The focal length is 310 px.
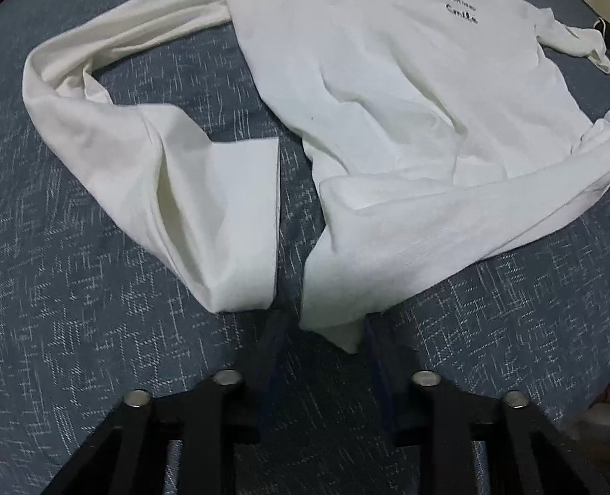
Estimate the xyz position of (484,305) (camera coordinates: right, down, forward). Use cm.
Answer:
(10.8, 3.6, 16.1)

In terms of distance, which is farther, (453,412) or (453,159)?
(453,159)

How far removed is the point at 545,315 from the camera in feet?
0.528

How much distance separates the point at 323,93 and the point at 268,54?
0.054 metres

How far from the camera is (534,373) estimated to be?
0.491 feet

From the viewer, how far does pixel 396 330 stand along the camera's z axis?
0.506 feet

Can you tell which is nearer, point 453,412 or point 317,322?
point 453,412

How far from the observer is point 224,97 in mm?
191

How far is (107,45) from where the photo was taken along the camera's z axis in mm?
167

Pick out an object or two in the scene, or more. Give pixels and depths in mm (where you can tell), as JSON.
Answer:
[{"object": "sleeve", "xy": [205, 197], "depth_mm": 161}, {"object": "white long-sleeved shirt", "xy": [399, 73], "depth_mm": 209}, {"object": "blue bedspread", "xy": [50, 272]}]

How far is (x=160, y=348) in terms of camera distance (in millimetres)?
139

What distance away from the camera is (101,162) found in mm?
149

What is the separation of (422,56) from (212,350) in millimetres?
261

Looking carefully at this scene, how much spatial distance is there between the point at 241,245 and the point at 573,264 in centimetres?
24.4

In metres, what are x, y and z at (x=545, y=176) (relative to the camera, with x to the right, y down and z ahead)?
(0.182, -0.053, 0.176)

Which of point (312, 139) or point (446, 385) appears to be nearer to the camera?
point (446, 385)

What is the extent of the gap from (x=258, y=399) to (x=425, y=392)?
0.144ft

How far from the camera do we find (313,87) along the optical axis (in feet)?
0.632
